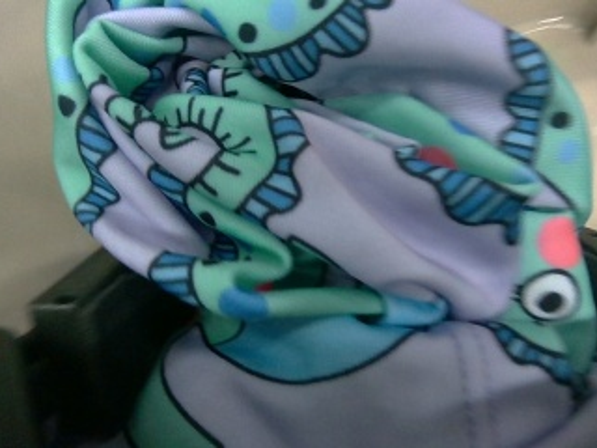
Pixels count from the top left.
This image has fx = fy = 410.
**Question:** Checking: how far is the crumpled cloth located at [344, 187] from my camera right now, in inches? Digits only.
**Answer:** 2.3

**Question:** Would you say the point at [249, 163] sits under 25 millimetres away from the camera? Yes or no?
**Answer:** No

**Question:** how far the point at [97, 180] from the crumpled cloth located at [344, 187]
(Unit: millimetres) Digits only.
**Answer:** 39

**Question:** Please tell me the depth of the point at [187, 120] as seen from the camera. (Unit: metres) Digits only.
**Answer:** 0.061

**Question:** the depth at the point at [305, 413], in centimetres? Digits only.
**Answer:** 5.9

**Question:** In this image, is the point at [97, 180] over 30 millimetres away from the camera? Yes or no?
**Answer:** Yes

